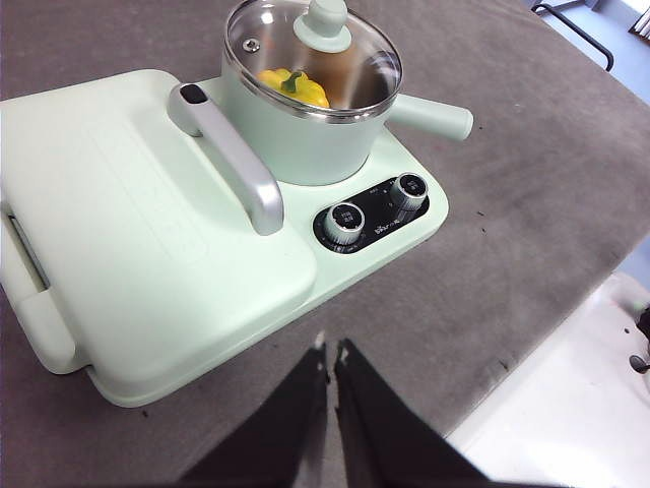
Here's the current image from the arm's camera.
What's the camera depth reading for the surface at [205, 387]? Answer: In camera coordinates, the surface at [205, 387] has a depth of 36.3 cm.
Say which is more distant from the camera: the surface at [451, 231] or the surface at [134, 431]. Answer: Of the surface at [451, 231] and the surface at [134, 431], the one farther from the camera is the surface at [451, 231].
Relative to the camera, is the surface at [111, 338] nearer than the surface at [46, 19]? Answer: Yes
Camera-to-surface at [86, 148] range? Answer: From the lens, the surface at [86, 148] is about 34.9 cm away.
